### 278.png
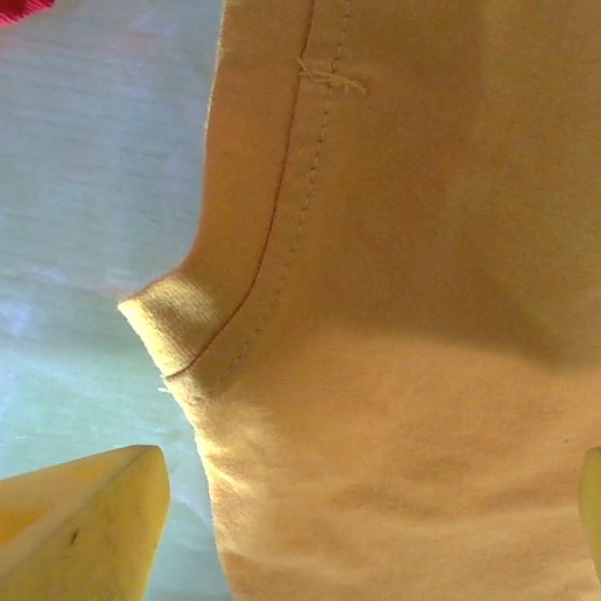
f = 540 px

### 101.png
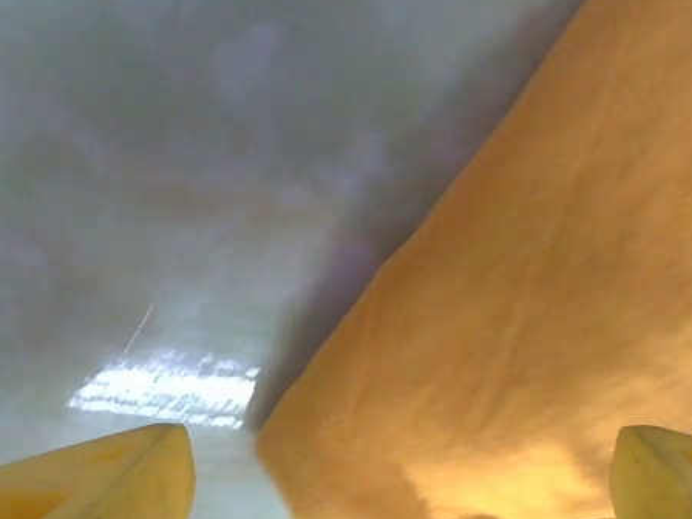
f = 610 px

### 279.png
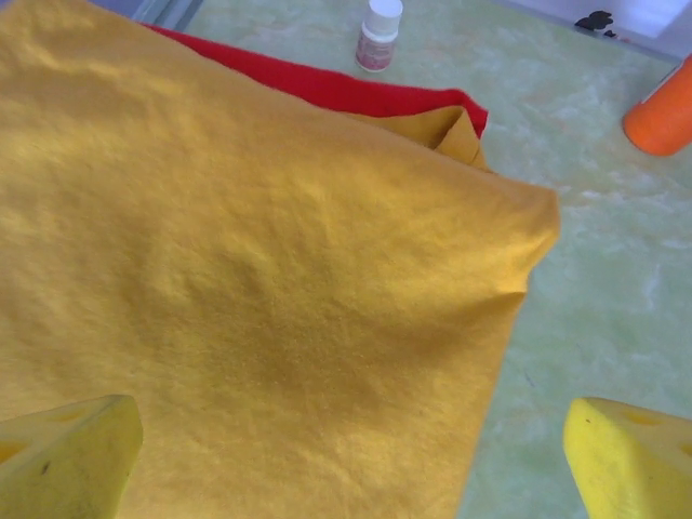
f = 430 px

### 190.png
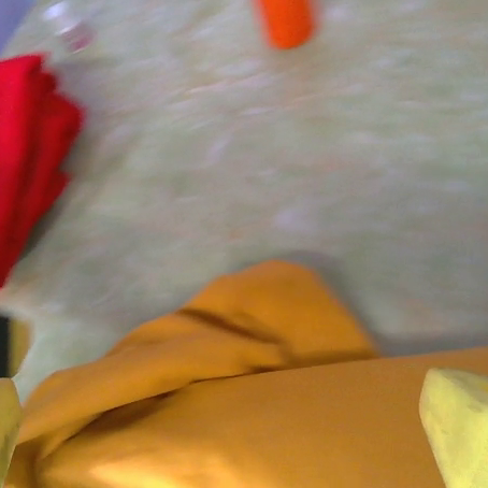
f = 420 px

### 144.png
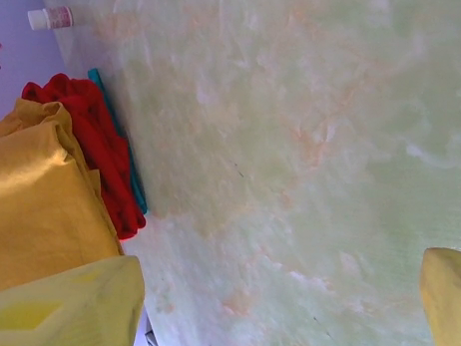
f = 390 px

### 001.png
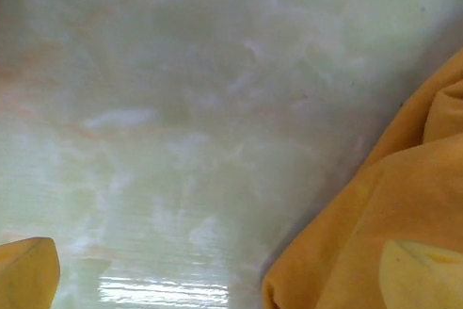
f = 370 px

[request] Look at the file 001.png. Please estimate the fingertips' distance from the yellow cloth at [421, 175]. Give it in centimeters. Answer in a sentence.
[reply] I estimate 9.0 centimeters.
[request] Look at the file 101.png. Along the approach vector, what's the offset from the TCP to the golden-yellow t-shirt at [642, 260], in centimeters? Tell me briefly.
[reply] 5.4 centimeters.
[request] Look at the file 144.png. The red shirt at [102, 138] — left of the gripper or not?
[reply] yes
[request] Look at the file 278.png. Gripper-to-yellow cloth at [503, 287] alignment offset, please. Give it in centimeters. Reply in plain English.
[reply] 2.7 centimeters to the right and 1.4 centimeters up, then it's aligned.
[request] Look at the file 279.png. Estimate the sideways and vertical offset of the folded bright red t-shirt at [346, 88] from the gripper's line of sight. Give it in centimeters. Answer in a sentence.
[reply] Move 0.4 centimeters to the left and 4.2 centimeters up.
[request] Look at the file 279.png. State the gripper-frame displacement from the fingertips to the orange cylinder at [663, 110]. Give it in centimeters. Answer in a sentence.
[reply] Move the gripper 24.0 centimeters to the right, 1.4 centimeters up and 27.8 centimeters forward.
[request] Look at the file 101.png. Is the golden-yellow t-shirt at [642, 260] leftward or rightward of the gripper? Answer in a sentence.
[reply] The answer is right.
